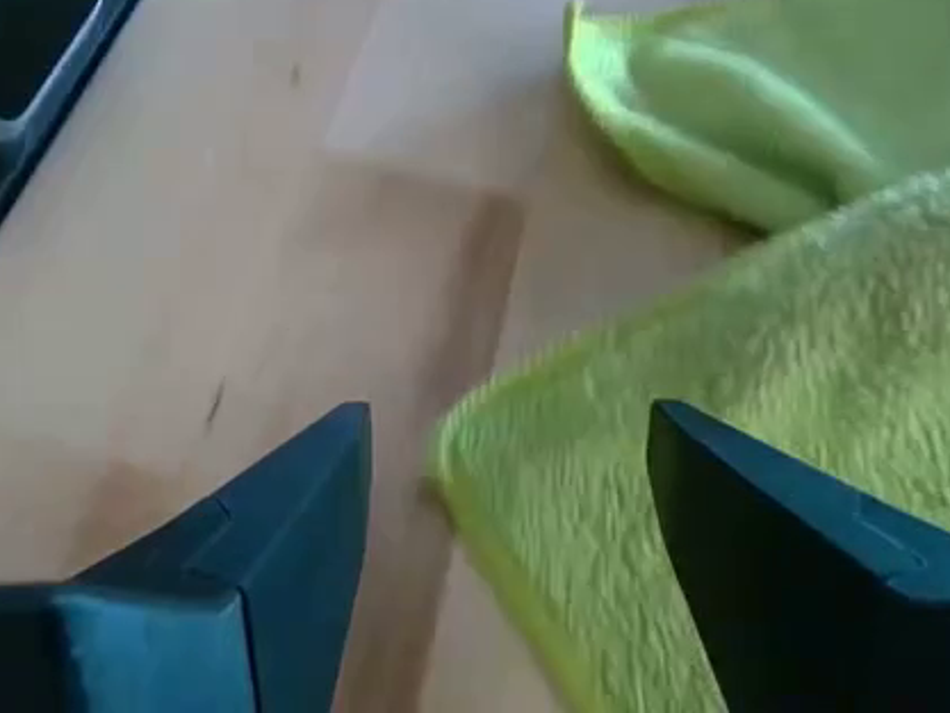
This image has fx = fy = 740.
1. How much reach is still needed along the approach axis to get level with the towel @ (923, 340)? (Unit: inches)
0.7 in
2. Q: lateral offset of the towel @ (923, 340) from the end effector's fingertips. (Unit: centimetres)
right 6.9 cm
